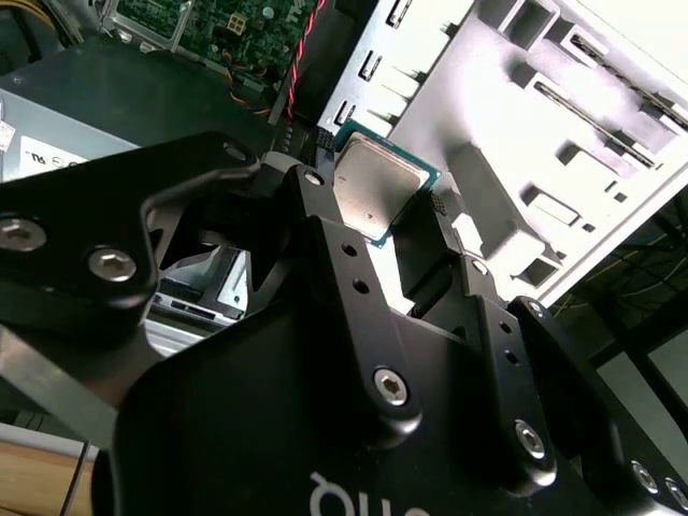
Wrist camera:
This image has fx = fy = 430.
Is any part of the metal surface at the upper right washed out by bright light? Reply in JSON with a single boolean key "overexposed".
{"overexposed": true}

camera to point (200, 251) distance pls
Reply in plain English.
Around 10.7 centimeters.

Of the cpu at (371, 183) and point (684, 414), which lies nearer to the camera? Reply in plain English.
That would be the cpu at (371, 183).

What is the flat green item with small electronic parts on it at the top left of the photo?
It is a printed circuit board.

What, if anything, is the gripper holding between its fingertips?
It is holding a computer processor chip with a metal top.

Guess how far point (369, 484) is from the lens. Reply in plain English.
Somewhere near 6.1 centimeters.

